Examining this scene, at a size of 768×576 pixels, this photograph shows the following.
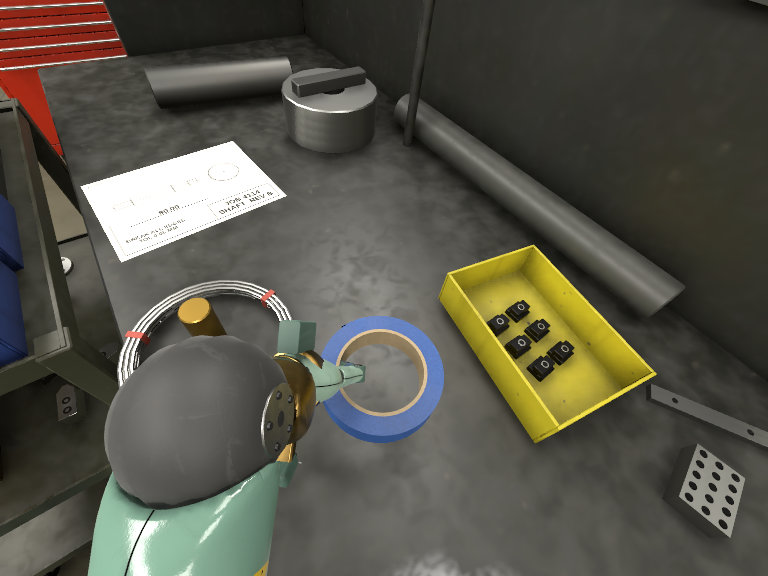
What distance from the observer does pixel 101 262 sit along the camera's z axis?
51.1cm

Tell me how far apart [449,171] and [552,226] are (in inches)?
10.01

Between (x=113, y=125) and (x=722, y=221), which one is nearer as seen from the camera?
(x=722, y=221)

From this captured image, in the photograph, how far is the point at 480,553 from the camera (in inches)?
13.49

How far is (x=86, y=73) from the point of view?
0.84 meters

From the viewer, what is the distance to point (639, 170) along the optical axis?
1.692 ft

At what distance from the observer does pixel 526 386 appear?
39.3cm

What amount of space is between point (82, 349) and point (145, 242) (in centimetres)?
17.5

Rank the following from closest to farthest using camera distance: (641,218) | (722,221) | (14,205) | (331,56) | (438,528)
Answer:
(438,528), (722,221), (641,218), (14,205), (331,56)

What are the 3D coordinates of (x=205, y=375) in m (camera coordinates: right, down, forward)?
(-0.063, 0.031, 0.121)

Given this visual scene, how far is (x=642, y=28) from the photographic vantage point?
0.45 metres

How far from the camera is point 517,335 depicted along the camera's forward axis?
1.627 ft

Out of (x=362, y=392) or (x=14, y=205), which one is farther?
(x=14, y=205)

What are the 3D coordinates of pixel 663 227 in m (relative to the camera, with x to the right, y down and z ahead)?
(0.424, -0.092, 0.521)

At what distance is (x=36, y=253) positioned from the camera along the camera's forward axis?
1.791 ft

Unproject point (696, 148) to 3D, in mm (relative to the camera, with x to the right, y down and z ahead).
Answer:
(411, -184, 452)

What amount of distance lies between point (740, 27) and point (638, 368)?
399 millimetres

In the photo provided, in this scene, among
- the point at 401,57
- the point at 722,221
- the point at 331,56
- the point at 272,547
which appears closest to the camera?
the point at 272,547

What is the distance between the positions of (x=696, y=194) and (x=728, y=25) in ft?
0.63

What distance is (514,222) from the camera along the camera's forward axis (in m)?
0.65

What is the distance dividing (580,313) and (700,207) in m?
0.22

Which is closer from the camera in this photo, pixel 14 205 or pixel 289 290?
pixel 289 290

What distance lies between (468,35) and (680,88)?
1.240 ft
